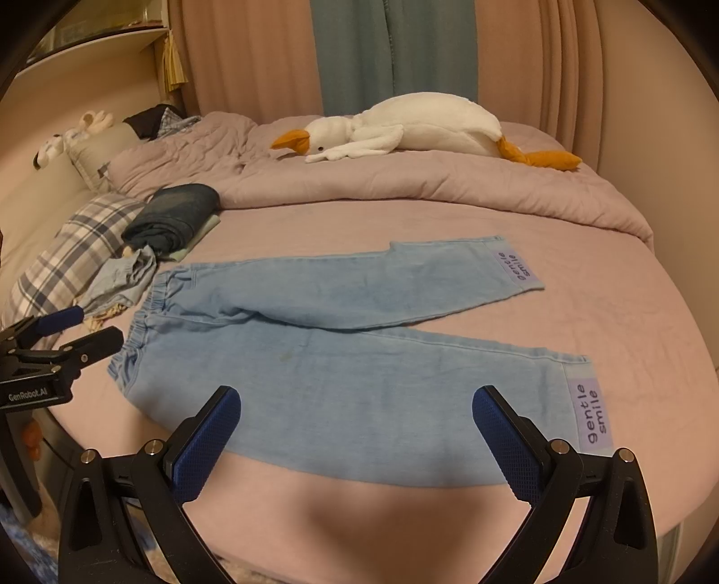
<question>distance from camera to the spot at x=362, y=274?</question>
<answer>386 mm</answer>
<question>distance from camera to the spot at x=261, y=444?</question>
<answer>230 mm</answer>
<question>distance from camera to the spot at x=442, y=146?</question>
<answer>605 mm</answer>
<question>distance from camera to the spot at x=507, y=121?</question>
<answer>837 mm</answer>
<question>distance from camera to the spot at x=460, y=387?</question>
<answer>243 mm</answer>
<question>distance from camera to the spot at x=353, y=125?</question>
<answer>748 mm</answer>
